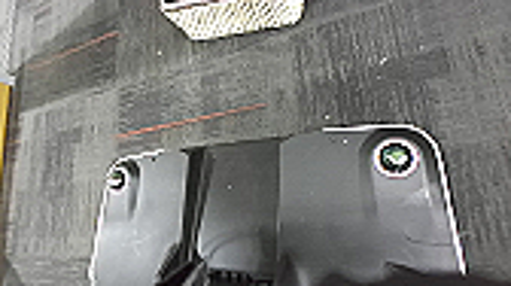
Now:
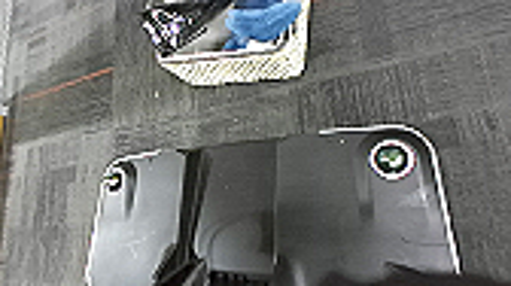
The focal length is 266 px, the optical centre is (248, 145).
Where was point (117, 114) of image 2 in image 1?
[121, 74]
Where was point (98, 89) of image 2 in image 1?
[103, 53]
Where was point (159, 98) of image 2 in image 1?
[162, 56]
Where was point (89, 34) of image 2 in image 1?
[95, 1]
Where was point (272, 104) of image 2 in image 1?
[271, 51]
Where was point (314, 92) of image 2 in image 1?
[312, 36]
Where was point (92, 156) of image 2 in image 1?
[98, 116]
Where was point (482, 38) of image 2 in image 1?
out of view
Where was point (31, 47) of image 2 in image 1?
[37, 19]
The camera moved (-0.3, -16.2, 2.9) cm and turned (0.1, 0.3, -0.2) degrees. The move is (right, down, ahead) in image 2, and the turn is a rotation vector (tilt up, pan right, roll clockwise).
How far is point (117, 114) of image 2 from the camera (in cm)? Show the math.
Same point in image 1: (121, 74)
Lens distortion: small
Without the rotation = (121, 74) rotated by (-0.1, -0.3, 0.2) degrees = (120, 74)
Shift in y = 74 - 114 = -40 px
Pixels from centre = 74 - 145 = -71 px
Depth = (focal length × move down - pixels from centre × move ahead) / shift = (266 × (-16.2) - (-71) × 2.9) / (-40) = (-4309.2 - (-205.9)) / (-40) = -4103.3 / (-40) = 102.6 cm
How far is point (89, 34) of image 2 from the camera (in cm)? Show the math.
Same point in image 1: (95, 1)
Lens distortion: small
Without the rotation = (95, 1) rotated by (-0.1, -0.3, 0.2) degrees = (94, 1)
Shift in y = 1 - 34 = -33 px
Pixels from centre = 1 - 145 = -144 px
Depth = (focal length × move down - pixels from centre × move ahead) / shift = (266 × (-16.2) - (-144) × 2.9) / (-33) = (-4309.2 - (-417.6)) / (-33) = -3891.6 / (-33) = 117.9 cm
